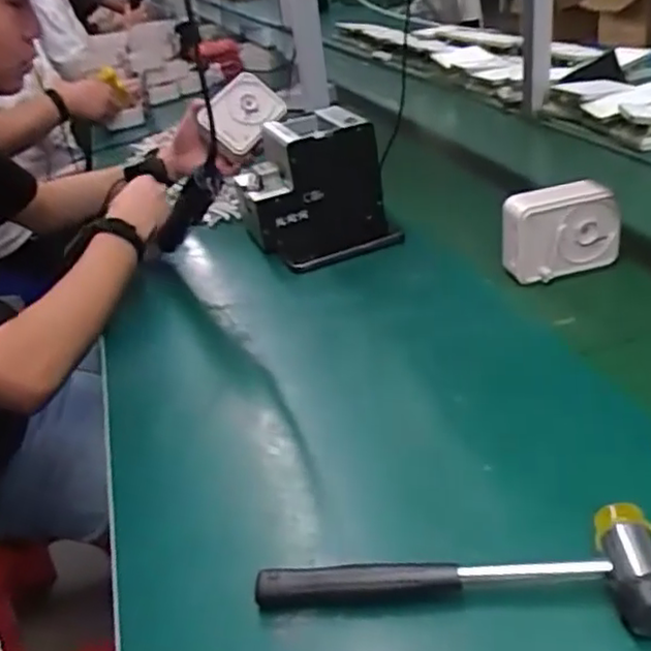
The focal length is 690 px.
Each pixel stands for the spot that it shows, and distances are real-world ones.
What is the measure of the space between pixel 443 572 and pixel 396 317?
1.166ft

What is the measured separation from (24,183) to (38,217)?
6.2 cm

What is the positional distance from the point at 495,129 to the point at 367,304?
827mm

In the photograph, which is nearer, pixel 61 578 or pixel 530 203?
pixel 530 203

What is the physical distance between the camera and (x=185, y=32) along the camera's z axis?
228.5 cm

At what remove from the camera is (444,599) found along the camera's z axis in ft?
1.480

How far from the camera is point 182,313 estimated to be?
2.782 ft

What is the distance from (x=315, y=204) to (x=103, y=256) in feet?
0.948

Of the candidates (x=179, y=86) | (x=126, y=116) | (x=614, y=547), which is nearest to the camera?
(x=614, y=547)

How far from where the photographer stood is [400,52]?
1963mm

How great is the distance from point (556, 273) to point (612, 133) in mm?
507

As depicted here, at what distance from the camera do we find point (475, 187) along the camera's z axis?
1185 millimetres

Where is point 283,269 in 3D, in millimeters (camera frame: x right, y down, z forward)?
(-55, -74, 907)

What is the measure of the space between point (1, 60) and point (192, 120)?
1.161 feet

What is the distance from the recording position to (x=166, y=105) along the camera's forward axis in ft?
6.449

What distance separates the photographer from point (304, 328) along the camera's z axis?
780 mm

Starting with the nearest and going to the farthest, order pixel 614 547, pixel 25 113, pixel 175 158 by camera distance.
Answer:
pixel 614 547 → pixel 175 158 → pixel 25 113

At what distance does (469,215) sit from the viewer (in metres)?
1.172

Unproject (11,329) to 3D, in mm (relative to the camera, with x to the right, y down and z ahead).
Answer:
(-330, 4, 728)

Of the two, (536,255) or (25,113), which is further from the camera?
(25,113)

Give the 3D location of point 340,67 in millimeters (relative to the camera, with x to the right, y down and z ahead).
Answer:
(50, -866, 2326)

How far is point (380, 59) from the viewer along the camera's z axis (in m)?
2.061

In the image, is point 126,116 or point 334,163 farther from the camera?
point 126,116
